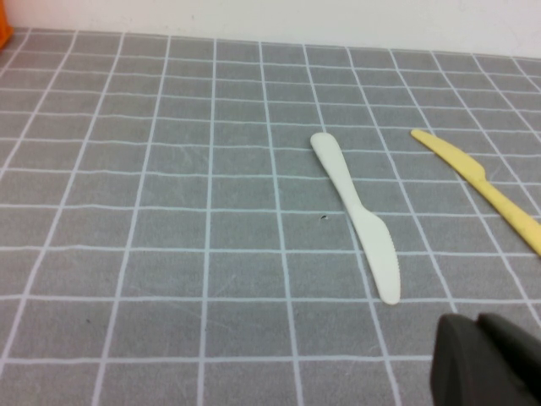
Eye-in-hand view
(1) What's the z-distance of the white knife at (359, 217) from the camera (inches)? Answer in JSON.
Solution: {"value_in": 14}
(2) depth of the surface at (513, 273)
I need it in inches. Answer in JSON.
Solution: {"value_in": 13}
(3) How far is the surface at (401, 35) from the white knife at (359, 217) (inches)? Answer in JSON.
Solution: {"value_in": 12}
